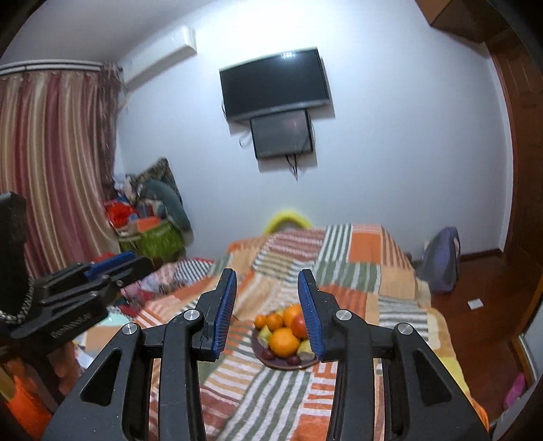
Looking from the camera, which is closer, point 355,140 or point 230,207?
point 355,140

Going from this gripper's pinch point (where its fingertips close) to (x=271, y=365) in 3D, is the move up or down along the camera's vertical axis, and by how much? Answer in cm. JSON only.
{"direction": "down", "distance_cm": 23.8}

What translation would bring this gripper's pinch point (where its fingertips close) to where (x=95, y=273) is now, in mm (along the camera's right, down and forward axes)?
(-159, 8, 15)

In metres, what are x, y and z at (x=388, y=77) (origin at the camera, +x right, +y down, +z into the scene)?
(0.834, -1.006, 0.977)

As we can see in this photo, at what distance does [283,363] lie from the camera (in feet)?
1.123

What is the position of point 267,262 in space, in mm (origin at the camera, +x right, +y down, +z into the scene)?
(8, 125, 691)

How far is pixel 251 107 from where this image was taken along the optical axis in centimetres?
125.1

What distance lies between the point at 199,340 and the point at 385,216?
152.9cm

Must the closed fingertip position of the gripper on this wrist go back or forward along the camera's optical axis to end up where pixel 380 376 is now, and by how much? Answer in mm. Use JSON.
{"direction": "forward", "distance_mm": 132}

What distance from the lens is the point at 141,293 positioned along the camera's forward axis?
94.6cm

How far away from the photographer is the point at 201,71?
51.31 inches

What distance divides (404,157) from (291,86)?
0.889 m

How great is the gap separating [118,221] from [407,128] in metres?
2.333

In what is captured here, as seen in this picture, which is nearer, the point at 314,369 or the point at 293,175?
the point at 314,369

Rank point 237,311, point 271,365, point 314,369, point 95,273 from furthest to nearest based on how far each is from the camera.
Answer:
point 237,311 > point 271,365 > point 314,369 > point 95,273

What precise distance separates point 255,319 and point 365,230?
55.5 centimetres

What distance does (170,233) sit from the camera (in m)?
1.659

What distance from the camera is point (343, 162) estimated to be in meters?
1.289

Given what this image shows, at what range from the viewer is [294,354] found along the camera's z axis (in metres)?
0.353

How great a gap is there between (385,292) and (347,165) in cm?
100.5

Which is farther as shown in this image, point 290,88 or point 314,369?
point 290,88

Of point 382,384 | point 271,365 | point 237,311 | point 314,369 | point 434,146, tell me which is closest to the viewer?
point 382,384

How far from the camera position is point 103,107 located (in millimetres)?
1352

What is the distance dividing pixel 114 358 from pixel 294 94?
1.437m

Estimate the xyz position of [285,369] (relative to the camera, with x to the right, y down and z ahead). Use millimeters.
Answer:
(38, 278, 333)

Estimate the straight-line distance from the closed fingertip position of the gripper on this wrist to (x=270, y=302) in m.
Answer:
0.474

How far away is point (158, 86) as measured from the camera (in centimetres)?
142.6
